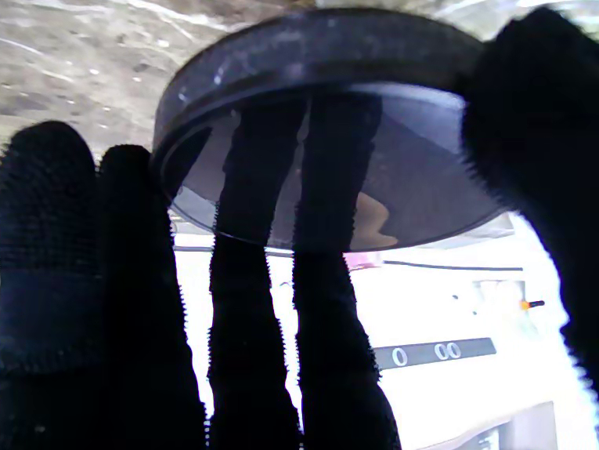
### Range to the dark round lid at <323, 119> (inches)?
Roughly 3.5 in.

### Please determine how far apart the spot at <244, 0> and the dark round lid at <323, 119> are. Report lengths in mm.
Around 139 mm.

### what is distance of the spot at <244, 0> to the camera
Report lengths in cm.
19.9 cm, roughly.

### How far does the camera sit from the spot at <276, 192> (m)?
It's about 0.117 m away.

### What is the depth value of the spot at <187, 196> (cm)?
Estimated at 11.9 cm.

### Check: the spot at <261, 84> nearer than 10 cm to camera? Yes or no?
yes

